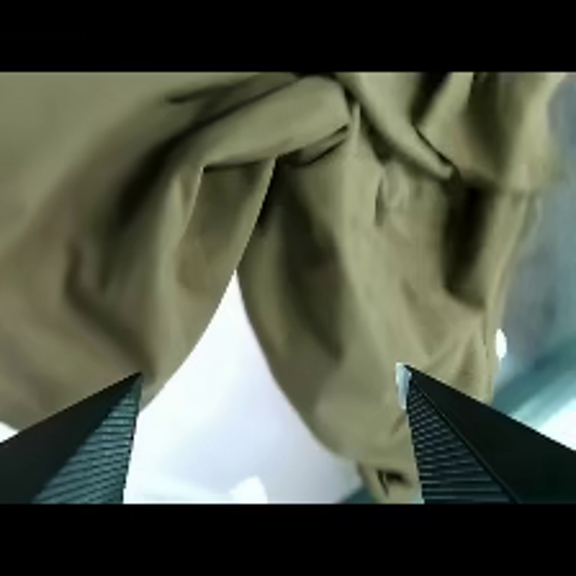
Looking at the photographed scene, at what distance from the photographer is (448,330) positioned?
480 millimetres

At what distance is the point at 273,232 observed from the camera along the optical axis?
14.39 inches

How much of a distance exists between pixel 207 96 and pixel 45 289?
0.394 ft

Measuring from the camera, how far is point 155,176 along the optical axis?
299 millimetres

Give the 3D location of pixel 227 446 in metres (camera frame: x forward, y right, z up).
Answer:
(0.386, -0.026, -0.093)

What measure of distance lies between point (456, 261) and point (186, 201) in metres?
0.264

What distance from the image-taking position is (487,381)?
0.551m

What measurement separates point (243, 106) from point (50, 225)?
0.110 metres

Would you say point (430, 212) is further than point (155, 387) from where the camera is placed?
Yes

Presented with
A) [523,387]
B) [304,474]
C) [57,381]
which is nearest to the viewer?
[57,381]

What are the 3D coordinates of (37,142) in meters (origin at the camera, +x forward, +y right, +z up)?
(0.256, -0.096, 0.064)

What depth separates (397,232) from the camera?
43.5cm

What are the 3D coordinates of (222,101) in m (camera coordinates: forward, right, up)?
(0.305, -0.023, 0.097)

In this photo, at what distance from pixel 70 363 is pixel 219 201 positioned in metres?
0.113

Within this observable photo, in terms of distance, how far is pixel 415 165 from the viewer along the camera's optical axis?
1.398 feet

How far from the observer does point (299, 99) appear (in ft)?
1.031

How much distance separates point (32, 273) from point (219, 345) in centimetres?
12.3

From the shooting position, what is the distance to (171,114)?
0.955 feet

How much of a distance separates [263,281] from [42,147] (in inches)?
6.08

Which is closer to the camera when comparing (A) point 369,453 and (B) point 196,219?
(B) point 196,219

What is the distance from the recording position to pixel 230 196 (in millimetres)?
331

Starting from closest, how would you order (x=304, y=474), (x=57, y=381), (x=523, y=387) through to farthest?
(x=57, y=381) → (x=304, y=474) → (x=523, y=387)
